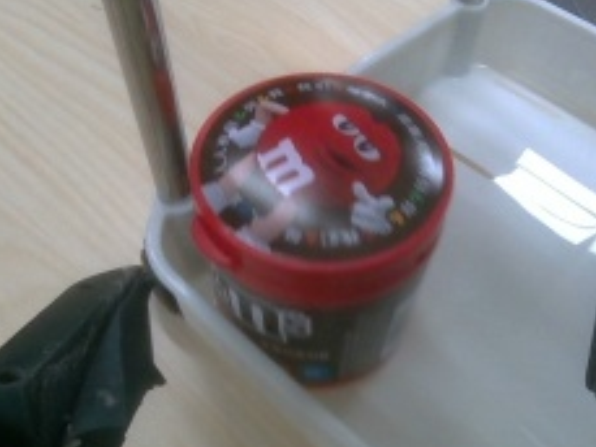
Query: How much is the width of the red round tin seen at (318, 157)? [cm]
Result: 6.1 centimetres.
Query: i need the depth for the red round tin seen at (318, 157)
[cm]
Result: 13.6 centimetres.
